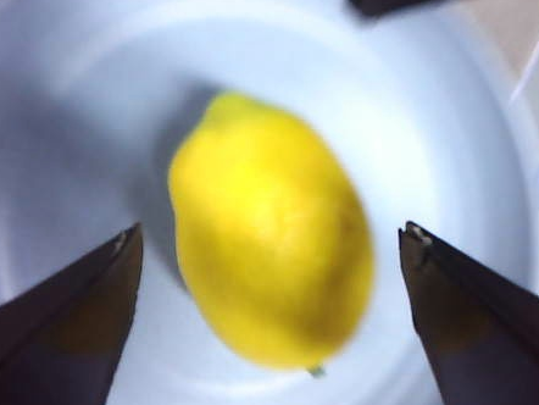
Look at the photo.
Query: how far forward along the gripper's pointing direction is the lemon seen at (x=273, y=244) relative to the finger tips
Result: Estimated 2.3 centimetres.
